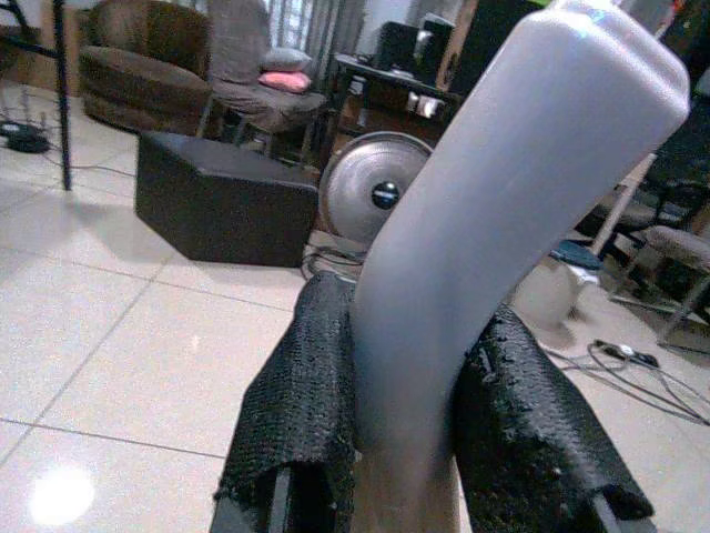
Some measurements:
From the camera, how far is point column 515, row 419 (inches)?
2.2
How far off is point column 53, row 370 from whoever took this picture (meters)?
0.857
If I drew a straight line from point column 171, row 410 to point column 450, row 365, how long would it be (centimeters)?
90.3
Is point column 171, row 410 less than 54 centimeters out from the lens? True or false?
False.
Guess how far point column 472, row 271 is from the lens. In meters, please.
0.064
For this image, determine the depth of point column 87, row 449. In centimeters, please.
74.3
